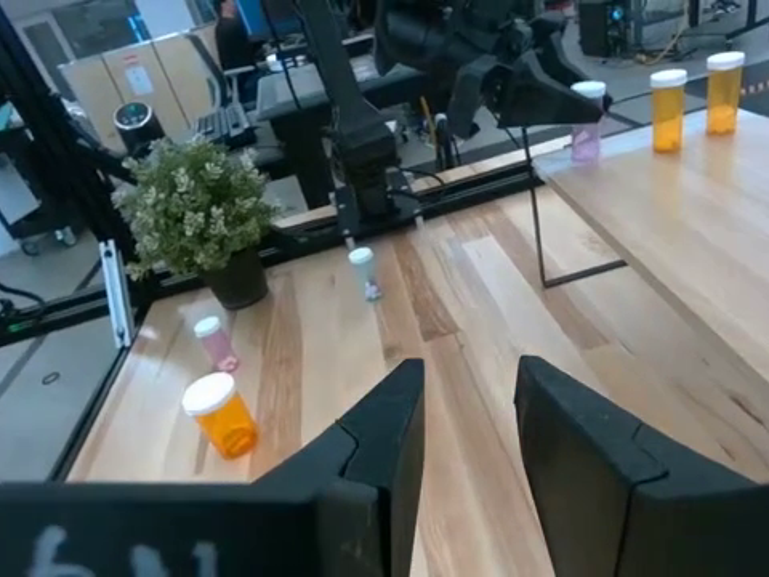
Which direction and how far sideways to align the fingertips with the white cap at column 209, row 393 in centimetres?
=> left by 19.4 cm
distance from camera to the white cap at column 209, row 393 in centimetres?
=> 43.5 cm
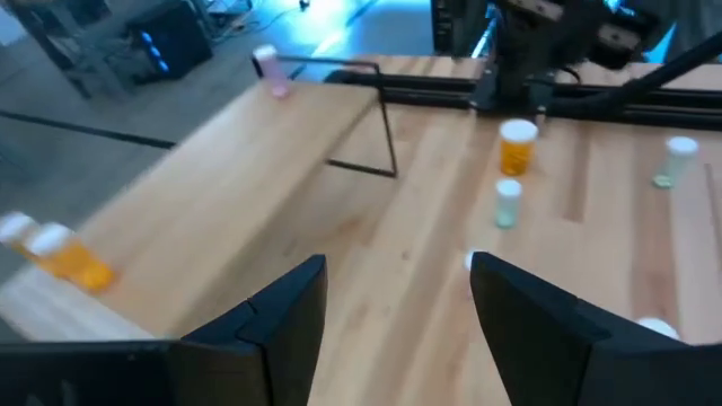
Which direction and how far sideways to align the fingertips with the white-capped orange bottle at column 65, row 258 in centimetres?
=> left by 24.4 cm
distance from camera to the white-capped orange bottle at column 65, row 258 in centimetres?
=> 28.2 cm
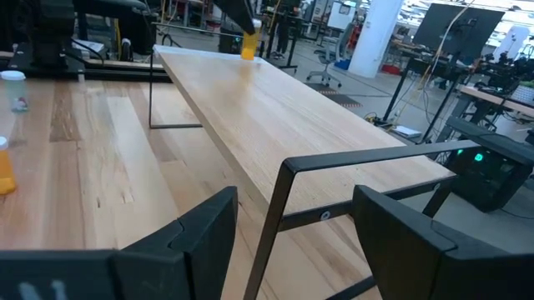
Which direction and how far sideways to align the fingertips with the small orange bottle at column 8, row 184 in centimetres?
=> left by 30.4 cm
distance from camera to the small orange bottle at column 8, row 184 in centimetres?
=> 29.5 cm
